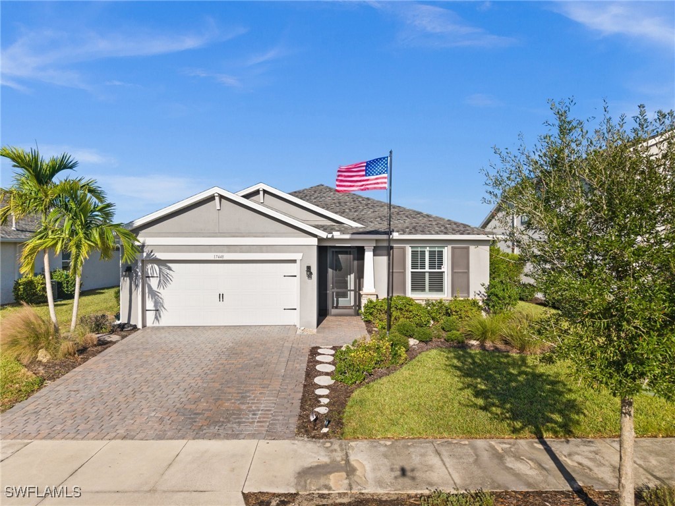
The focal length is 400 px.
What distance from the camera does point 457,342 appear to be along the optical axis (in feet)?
39.7

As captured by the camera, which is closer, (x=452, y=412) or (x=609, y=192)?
(x=609, y=192)

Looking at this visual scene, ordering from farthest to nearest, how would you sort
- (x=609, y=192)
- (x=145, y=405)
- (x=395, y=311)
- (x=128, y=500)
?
(x=395, y=311)
(x=145, y=405)
(x=128, y=500)
(x=609, y=192)

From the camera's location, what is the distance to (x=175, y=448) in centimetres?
625

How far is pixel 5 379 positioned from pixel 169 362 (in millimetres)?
3375

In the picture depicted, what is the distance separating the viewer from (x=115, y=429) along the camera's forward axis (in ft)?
22.6

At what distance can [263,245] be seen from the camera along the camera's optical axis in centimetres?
1374

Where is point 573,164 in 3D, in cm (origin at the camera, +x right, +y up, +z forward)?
(258, 97, 444)

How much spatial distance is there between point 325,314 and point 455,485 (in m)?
11.3

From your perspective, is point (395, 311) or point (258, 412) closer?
point (258, 412)

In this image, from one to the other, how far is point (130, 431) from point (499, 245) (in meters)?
24.4

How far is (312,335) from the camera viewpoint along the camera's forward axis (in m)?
13.0

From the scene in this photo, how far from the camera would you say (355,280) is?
16.3m

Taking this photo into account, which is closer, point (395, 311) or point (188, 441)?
point (188, 441)

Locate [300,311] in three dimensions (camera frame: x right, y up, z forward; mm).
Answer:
(-1251, -1982, 13594)

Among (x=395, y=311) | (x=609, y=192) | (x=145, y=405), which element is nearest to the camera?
(x=609, y=192)

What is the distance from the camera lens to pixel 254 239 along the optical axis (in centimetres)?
1371

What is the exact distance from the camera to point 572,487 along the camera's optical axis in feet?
17.2

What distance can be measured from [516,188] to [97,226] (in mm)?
11944

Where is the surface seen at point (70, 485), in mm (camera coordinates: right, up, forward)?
(-3485, -3038, 5277)

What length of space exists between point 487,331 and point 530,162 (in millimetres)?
8042

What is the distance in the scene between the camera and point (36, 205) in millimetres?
11711

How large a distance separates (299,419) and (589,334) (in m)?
5.07
